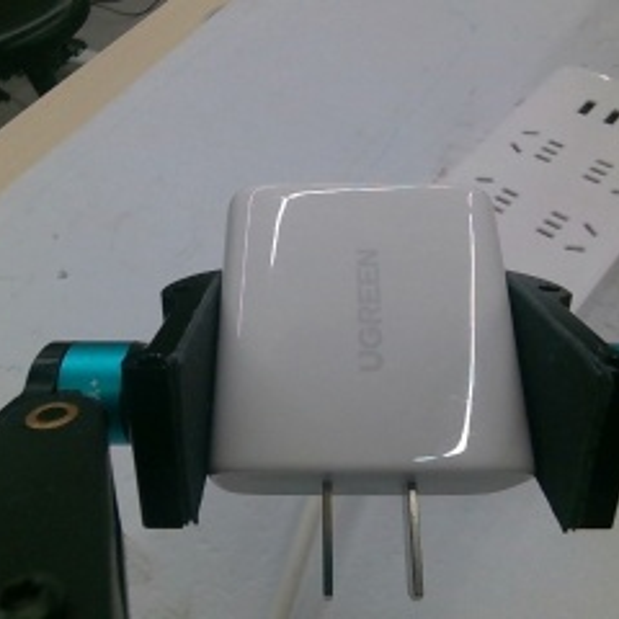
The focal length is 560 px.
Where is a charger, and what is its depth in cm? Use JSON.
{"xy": [367, 385], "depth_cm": 9.2}
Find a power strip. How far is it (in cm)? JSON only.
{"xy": [581, 163], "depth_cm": 26.8}
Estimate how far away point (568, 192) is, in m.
0.259
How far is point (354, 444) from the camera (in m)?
0.088
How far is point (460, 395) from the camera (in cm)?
9.1
